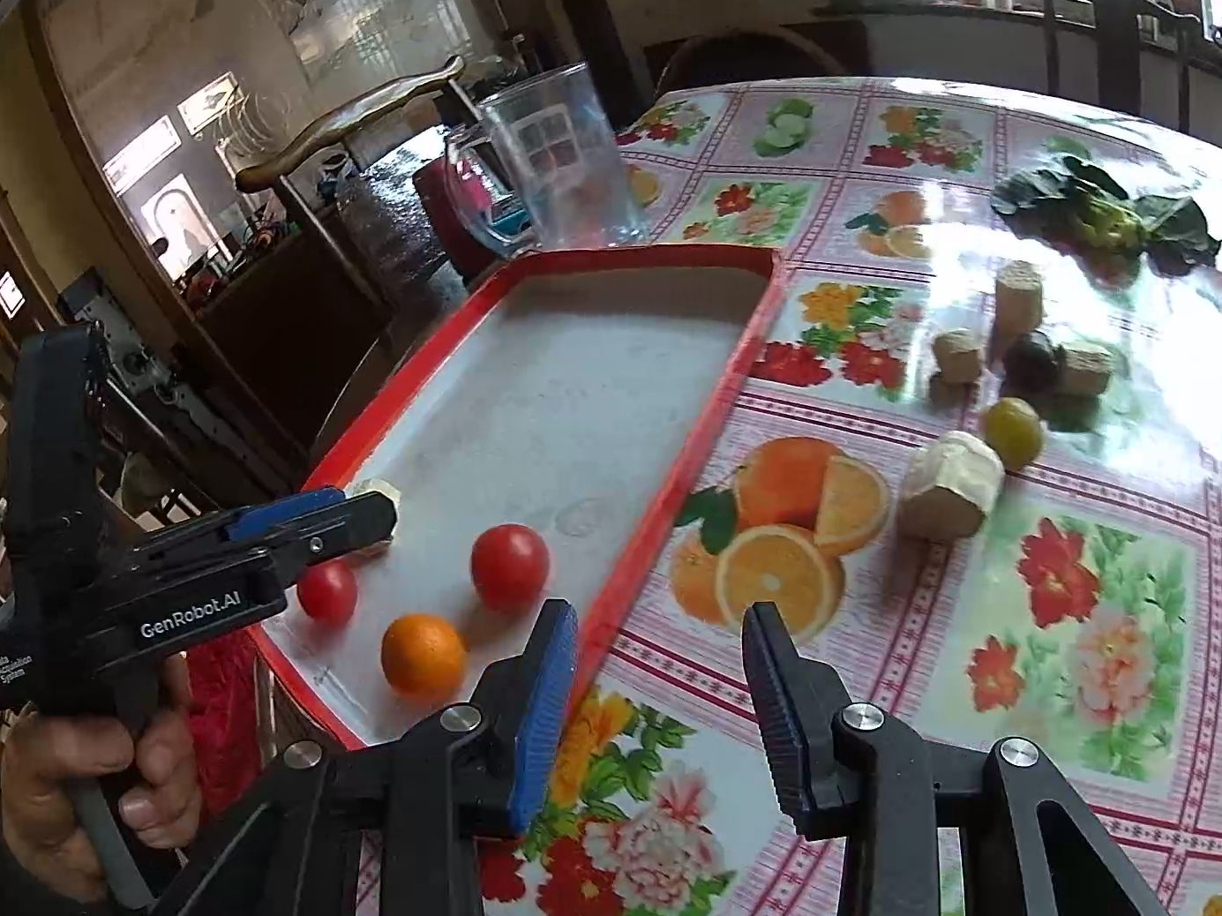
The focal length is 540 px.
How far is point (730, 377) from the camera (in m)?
0.216
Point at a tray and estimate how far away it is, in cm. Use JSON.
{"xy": [565, 407], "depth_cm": 27.9}
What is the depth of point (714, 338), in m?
0.279
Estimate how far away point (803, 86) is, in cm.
40.4
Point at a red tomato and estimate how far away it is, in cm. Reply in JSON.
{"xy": [511, 554], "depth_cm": 19.3}
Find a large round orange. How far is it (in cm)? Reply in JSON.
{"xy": [781, 478], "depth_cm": 21.3}
